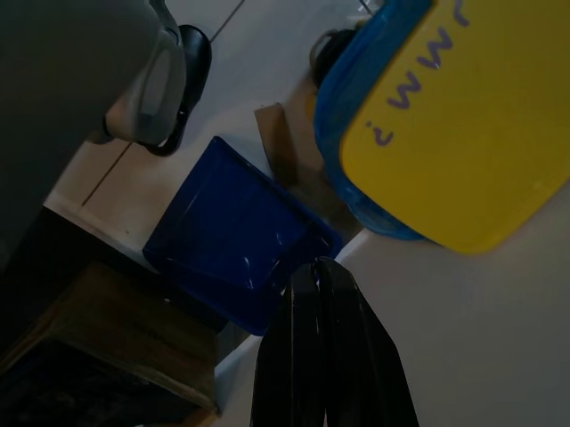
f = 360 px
Q: Is the spot at (x=421, y=141) more than 0.22 m from where the picture was taken?
A: Yes
Q: Checking: how far is the spot at (x=508, y=190) from the spot at (x=527, y=108)? A rough figure will do.
A: 0.09 m
Q: Has the spot at (x=433, y=50) got more than 0.7 m of space between it and the camera?
A: No
Q: How far away from the viewer does the spot at (x=220, y=181) sit? A rough figure will do.
A: 0.67 m
Q: Compute the depth of the spot at (x=217, y=210) in camera coordinates. A rough figure will do.
A: 0.70 m
Q: So how far away from us is the spot at (x=175, y=177) in this picture? A rough figure will do.
A: 0.66 m
